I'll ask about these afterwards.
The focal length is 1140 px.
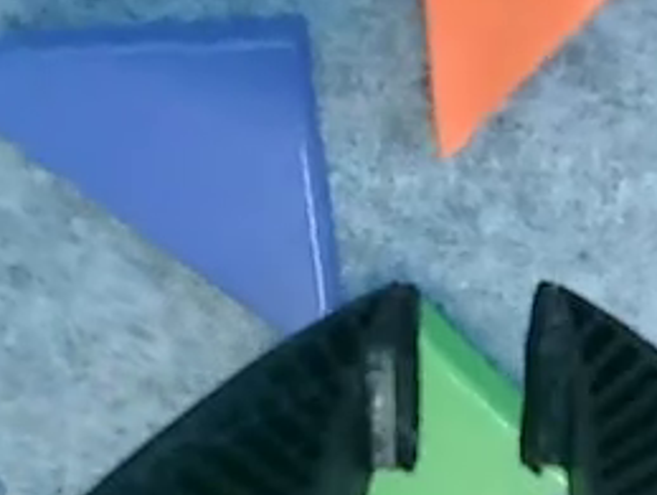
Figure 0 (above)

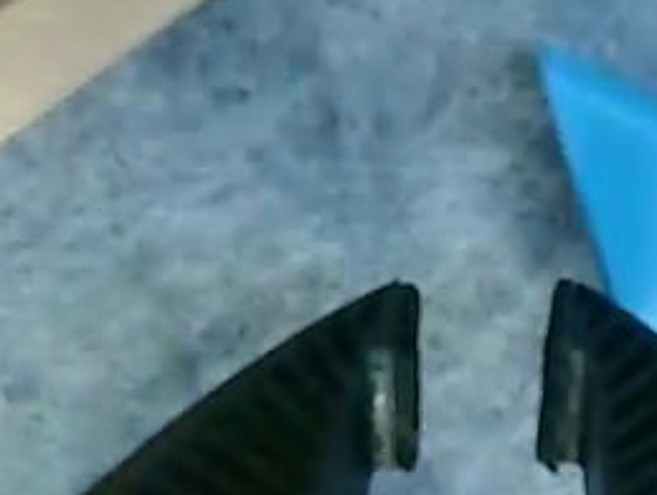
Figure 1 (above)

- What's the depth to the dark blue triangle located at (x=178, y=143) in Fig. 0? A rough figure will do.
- Roughly 6 in.
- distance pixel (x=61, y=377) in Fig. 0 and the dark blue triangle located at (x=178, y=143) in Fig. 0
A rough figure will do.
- About 2 in, straight-line.
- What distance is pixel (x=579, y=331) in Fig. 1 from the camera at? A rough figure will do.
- It's about 4 in away.
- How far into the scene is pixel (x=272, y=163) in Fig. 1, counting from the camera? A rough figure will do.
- 5 in.
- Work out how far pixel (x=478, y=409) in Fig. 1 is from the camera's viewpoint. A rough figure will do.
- 5 in.
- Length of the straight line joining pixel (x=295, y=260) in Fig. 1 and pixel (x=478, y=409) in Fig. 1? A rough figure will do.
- Straight line: 1 in.
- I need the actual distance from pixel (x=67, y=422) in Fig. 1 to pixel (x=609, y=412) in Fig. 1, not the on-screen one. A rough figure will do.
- Roughly 3 in in a straight line.
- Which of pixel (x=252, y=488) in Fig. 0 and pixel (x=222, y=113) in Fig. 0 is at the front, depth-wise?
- Pixel (x=252, y=488) in Fig. 0 is in front.
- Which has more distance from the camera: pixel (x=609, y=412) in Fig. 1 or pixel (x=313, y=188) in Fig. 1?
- Pixel (x=313, y=188) in Fig. 1 is the farther one.
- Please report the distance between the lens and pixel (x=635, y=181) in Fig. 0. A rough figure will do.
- Estimated at 6 in.
